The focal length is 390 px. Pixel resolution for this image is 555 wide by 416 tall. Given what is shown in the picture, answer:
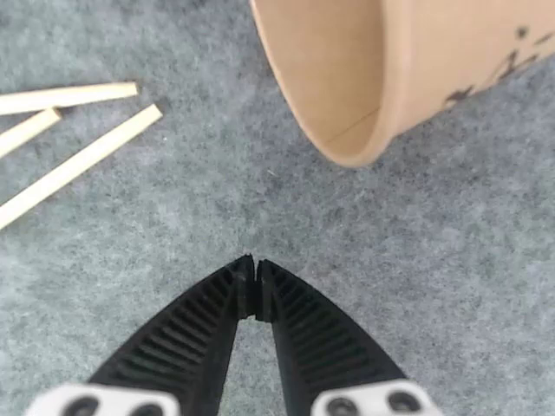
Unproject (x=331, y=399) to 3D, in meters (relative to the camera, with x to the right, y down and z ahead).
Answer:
(0.009, 0.036, 0.074)

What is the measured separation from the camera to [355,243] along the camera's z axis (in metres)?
0.134

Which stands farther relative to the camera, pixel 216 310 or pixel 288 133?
pixel 288 133

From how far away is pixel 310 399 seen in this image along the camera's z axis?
0.258 ft

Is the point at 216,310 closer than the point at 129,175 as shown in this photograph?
Yes

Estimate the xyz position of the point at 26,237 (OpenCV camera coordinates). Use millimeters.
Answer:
(-85, 10, 128)

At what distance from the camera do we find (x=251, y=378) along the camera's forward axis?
0.467 ft

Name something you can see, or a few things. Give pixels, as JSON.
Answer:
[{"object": "nearby cup", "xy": [329, 70]}]

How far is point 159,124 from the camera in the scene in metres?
0.124

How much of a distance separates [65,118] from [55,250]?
43 mm

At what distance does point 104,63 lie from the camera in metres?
0.120

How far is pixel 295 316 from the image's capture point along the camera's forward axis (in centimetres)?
10.2

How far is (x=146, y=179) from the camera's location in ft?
0.415

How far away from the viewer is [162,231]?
0.130 m

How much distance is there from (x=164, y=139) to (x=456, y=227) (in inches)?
4.01

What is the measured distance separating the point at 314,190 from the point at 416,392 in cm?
7.0

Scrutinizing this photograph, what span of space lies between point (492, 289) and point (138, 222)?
12.5cm
